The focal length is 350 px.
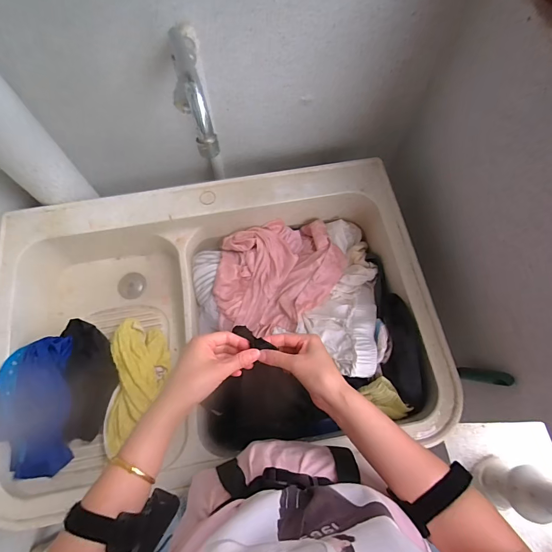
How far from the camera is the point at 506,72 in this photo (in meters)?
0.532

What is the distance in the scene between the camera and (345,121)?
0.829m

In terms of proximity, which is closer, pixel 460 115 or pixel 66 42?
pixel 66 42

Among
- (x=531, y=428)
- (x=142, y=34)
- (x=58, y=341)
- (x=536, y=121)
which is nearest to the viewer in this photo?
(x=536, y=121)

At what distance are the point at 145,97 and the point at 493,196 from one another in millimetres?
658

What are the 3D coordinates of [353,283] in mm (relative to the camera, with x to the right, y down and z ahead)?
(172, 17, 785)

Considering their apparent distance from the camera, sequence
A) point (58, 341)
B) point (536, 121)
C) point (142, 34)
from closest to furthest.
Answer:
point (536, 121), point (142, 34), point (58, 341)

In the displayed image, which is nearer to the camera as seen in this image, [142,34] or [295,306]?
[142,34]

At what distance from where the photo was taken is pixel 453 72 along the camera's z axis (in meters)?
0.652

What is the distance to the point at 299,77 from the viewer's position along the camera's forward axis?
703 millimetres

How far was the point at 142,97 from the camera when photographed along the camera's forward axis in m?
0.683

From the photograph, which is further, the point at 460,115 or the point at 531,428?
the point at 531,428

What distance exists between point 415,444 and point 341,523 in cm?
14.1

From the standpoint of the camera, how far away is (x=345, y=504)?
0.323m

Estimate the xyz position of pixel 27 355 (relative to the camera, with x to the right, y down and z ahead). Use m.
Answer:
(-0.450, 0.143, 0.639)

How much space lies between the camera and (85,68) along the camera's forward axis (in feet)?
2.059

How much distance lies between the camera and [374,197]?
77.0cm

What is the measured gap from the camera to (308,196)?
0.772m

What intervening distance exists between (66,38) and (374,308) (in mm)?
739

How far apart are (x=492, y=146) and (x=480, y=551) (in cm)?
56.0

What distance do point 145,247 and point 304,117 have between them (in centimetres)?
48.2

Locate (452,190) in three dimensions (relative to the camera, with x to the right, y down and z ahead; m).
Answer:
(0.350, -0.170, 0.702)

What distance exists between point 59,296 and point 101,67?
1.613 ft
